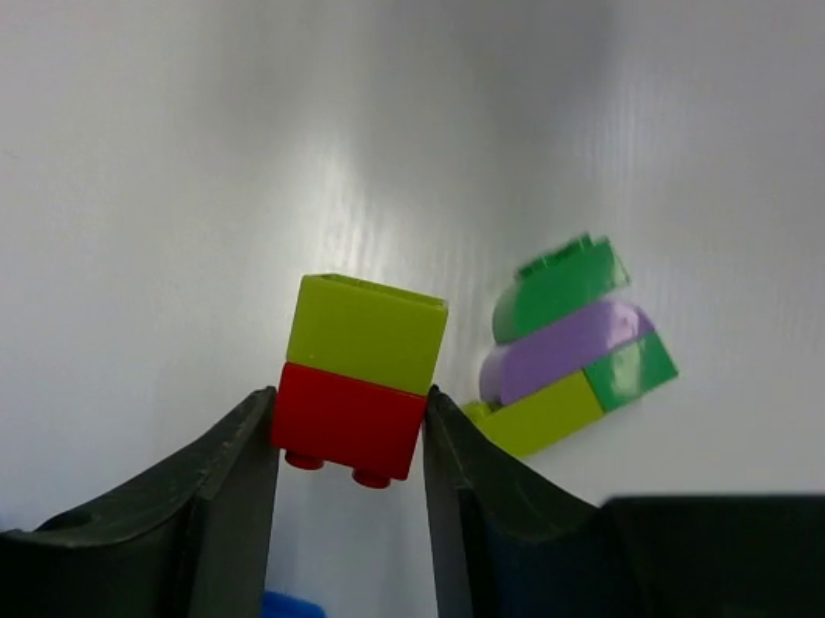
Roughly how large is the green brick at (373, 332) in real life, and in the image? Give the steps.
Real span ≈ 3.2 cm
Edges: (296, 313), (438, 349)
Span in the image = √((438 - 296)² + (349 - 313)²) = 146 px
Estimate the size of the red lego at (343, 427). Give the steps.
Real span ≈ 3.2 cm
Edges: (274, 410), (414, 446)
Span in the image = √((414 - 274)² + (446 - 410)²) = 145 px
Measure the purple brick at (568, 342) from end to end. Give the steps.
Real span ≈ 6.6 cm
Edges: (480, 387), (639, 308)
Span in the image = √((639 - 480)² + (387 - 308)²) = 178 px
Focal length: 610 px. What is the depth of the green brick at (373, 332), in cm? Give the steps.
Depth = focal length × real span / span in the image = 610 × 3.2 / 146 = 13.4 cm
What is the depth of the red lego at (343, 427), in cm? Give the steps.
Depth = focal length × real span / span in the image = 610 × 3.2 / 145 = 13.5 cm
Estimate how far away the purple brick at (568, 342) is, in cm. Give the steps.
Depth = focal length × real span / span in the image = 610 × 6.6 / 178 = 22.6 cm
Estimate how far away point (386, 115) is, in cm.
25.8
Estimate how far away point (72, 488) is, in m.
0.24
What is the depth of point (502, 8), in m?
0.27
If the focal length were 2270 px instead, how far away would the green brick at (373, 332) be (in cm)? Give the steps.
Depth = focal length × real span / span in the image = 2270 × 3.2 / 146 = 49.8 cm
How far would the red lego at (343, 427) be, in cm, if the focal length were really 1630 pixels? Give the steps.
Depth = focal length × real span / span in the image = 1630 × 3.2 / 145 = 36.0 cm
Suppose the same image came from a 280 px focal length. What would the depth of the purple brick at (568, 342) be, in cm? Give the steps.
Depth = focal length × real span / span in the image = 280 × 6.6 / 178 = 10.4 cm
